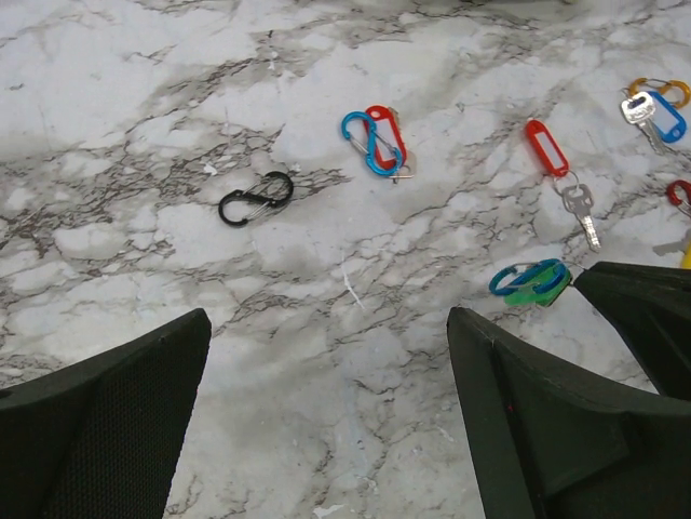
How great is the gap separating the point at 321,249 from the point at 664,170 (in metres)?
0.284

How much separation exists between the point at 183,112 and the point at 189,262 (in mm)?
99

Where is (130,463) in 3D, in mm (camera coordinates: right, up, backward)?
(-49, -44, -93)

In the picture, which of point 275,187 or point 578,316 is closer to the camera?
point 275,187

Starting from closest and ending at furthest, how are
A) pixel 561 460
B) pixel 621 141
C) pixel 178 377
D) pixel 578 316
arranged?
1. pixel 561 460
2. pixel 178 377
3. pixel 578 316
4. pixel 621 141

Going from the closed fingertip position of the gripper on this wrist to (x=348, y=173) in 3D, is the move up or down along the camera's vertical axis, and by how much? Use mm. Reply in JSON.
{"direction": "up", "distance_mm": 81}

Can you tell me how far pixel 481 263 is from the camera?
0.295m

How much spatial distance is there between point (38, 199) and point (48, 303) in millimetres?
63

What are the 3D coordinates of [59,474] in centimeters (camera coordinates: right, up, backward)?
(-4.8, -3.5, -7.0)

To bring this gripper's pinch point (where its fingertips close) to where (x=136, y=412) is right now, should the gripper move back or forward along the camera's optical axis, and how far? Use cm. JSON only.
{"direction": "back", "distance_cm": 5.4}

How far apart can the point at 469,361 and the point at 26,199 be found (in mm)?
271

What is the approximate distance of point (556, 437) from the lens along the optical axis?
7.4cm

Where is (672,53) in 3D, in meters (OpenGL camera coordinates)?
(0.274, 0.179, -0.355)

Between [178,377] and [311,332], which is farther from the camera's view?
[311,332]

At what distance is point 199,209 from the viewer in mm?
268

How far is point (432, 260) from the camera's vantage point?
28.9cm

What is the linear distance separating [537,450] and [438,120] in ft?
0.878

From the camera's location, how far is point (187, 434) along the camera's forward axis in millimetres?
246

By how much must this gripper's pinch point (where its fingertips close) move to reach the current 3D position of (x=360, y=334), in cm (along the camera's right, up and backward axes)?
(1.4, -2.6, -12.3)

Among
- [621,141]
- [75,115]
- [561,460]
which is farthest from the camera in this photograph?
[621,141]

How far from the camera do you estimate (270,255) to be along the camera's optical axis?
271mm

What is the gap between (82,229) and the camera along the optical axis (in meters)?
0.254

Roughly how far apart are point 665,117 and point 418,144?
0.210m

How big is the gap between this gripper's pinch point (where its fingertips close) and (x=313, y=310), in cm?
12.2

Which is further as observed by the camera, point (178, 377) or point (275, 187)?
point (275, 187)

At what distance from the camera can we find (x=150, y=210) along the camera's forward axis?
10.34 inches

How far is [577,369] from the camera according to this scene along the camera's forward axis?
0.297 feet
